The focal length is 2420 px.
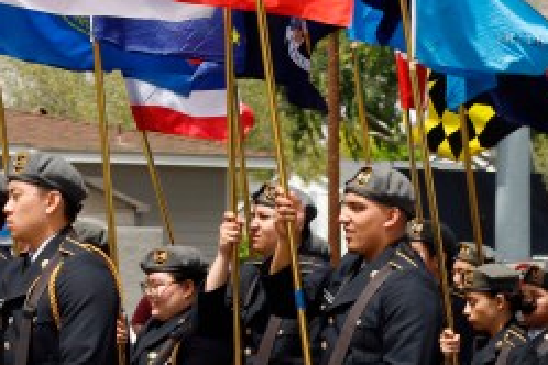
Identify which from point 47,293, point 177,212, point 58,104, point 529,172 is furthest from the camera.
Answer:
point 58,104

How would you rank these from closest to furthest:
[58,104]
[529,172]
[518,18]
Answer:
[518,18]
[529,172]
[58,104]

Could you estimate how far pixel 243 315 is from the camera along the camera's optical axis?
32.2 feet

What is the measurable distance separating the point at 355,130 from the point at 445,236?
30.9 m

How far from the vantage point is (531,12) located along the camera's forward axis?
11561 millimetres

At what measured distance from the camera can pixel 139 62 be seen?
12544mm

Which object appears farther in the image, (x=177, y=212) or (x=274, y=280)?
(x=177, y=212)

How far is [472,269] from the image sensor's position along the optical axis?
1108 centimetres

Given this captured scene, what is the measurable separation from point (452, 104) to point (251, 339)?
2.99m

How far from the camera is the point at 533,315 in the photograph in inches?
438

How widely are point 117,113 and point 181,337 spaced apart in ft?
139

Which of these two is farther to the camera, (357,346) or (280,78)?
(280,78)

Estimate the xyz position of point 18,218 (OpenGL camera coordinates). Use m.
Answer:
(-0.92, -0.13, -8.81)

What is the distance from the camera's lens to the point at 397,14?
11986 mm

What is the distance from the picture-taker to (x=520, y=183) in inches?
620

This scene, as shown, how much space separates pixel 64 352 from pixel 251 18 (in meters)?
3.70

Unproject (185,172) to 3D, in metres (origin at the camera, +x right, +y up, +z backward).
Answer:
(-1.15, 0.13, -31.97)

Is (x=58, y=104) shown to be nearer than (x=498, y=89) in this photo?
No

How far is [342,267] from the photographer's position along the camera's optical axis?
930cm

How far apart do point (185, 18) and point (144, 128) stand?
138 cm

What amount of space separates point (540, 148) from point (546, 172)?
3.09 ft

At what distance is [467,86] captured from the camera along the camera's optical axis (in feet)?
39.7

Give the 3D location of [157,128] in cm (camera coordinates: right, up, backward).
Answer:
(-63, 29, -1314)
